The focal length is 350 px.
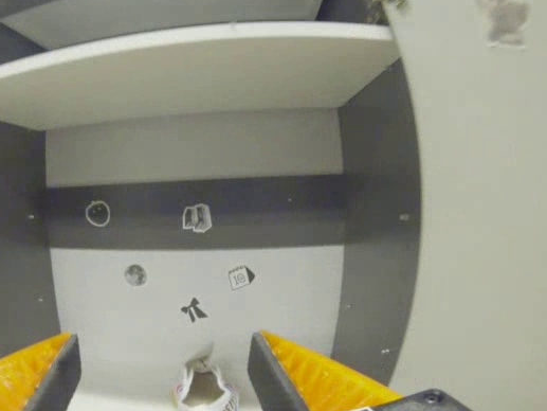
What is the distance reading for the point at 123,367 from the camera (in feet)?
1.567

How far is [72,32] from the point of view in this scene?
405 millimetres

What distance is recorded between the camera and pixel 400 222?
1.086 ft

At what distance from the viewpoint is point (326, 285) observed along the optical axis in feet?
1.658

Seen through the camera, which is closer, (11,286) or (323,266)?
(11,286)

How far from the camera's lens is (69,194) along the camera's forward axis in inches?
17.98

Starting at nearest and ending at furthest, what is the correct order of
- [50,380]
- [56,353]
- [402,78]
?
[50,380]
[56,353]
[402,78]

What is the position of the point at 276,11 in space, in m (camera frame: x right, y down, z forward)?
(0.031, -0.338, 0.451)

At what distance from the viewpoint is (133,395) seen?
0.372m

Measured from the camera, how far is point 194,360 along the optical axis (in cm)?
37.0

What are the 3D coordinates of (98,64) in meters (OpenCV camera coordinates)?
(-0.144, -0.146, 0.245)

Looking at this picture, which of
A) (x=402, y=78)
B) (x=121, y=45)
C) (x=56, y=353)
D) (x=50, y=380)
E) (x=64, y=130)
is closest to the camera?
(x=50, y=380)

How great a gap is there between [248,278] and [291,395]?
0.400 metres

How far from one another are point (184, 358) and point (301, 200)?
33.8cm

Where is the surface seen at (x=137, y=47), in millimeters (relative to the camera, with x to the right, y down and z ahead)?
(-100, -147, 229)

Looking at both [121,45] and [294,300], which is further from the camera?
[294,300]

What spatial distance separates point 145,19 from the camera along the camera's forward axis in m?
0.426

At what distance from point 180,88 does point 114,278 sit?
33.7cm

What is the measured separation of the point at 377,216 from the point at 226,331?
297 mm

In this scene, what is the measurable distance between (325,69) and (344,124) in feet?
0.537

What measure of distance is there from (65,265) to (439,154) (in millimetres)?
535

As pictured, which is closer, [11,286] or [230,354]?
[11,286]

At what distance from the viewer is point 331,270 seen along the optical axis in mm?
505
